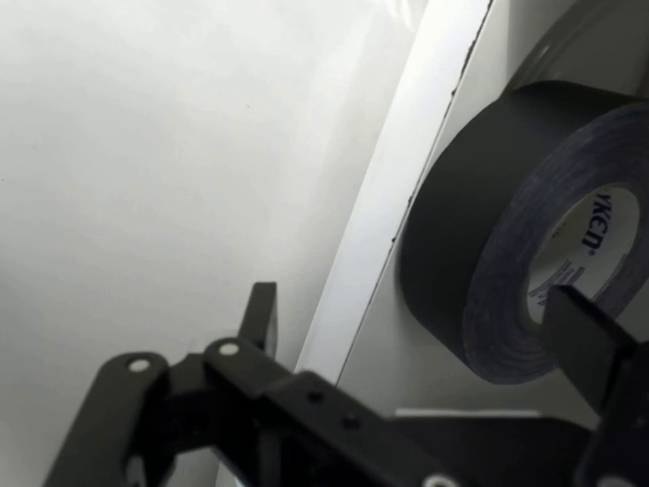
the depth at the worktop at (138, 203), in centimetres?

~23.5 cm

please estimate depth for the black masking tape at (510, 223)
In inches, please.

~8.0 in

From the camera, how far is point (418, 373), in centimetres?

~31.7 cm

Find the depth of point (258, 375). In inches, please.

~4.1 in

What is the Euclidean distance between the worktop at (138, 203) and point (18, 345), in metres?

~0.092 m

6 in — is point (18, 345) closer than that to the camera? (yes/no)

no

